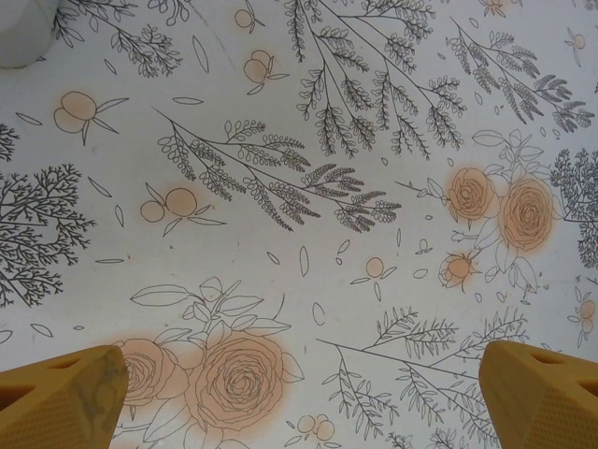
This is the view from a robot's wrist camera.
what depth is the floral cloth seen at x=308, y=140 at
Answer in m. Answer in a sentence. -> In camera coordinates, the floral cloth seen at x=308, y=140 has a depth of 0.157 meters.
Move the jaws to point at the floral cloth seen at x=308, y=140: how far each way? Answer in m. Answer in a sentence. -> The alignment correction needed for the floral cloth seen at x=308, y=140 in the gripper frame is 0.003 meters right and 0.037 meters up.
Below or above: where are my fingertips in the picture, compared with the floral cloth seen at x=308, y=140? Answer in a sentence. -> In the picture, the fingertips are below the floral cloth seen at x=308, y=140.
